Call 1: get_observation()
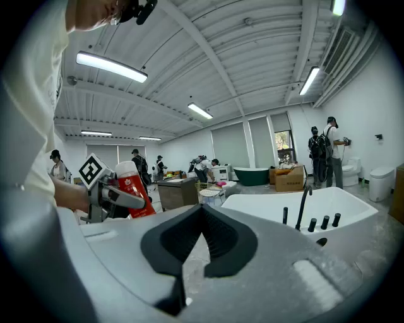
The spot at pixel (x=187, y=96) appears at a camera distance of 2.2 m.
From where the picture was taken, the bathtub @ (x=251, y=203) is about 1.0 m away.
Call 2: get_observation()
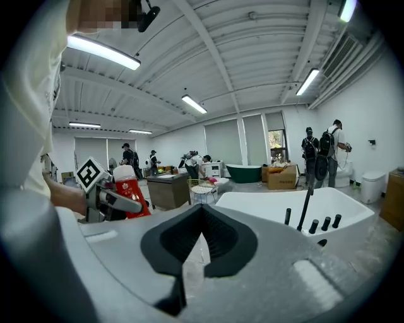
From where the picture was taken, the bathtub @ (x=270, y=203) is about 0.8 m away.
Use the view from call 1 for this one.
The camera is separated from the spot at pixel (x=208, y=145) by 4.3 m.
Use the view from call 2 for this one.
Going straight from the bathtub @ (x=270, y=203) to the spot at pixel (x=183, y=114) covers 3.4 m.
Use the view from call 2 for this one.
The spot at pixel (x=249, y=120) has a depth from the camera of 3.3 m.
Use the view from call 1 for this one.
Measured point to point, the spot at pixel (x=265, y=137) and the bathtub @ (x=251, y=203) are 3.0 m apart.
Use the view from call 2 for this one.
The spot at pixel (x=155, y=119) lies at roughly 3.5 m from the camera.
